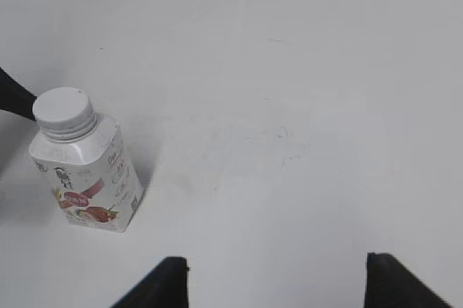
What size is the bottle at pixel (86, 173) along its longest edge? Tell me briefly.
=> close to 0.133m
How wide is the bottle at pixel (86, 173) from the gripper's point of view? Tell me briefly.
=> About 0.063m.
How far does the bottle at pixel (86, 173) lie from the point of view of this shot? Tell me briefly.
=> Approximately 0.318m.
